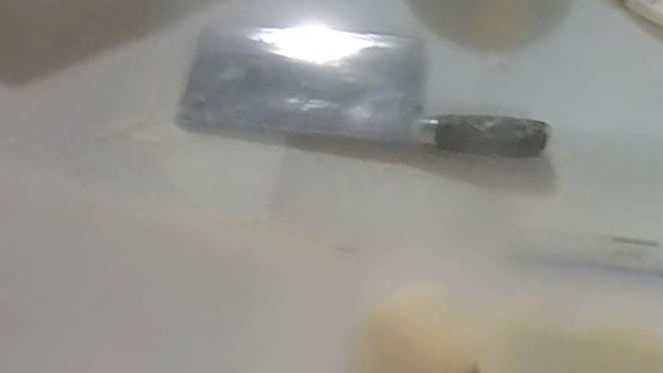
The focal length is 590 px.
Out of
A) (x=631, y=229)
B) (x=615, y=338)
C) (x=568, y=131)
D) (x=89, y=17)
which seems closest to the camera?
(x=615, y=338)

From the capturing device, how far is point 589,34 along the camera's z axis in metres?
0.526

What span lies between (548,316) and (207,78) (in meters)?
0.344

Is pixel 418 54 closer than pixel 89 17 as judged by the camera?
Yes

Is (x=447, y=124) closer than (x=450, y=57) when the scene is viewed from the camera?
Yes

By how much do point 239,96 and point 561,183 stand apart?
28.0cm

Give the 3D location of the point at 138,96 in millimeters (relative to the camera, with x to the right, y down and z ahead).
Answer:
(-166, -78, 545)

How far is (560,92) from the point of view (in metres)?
0.512

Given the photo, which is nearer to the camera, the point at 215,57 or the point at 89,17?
the point at 215,57

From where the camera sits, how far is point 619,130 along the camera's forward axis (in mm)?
494

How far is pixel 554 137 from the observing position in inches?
19.48

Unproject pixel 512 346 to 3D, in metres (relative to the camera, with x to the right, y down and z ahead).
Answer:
(0.112, 0.099, 0.352)

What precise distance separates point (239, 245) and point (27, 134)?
0.673ft

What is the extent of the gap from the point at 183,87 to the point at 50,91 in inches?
4.69

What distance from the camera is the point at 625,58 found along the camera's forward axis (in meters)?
0.514

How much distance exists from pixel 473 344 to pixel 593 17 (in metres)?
0.345

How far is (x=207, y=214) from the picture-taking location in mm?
477

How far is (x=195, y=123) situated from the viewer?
51.2cm

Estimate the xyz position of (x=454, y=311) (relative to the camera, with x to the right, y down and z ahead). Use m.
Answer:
(0.077, 0.079, 0.364)

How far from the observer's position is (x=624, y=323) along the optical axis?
34.7 centimetres

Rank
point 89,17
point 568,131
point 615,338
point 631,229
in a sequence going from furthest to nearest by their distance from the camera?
point 89,17
point 568,131
point 631,229
point 615,338

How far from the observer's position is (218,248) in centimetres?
46.7

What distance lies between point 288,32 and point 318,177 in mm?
159
